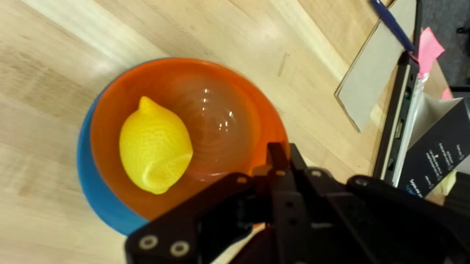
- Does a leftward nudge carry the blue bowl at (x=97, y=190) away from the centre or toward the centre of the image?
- away from the centre
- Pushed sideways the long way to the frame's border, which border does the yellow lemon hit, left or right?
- right
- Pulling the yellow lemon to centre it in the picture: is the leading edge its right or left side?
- right
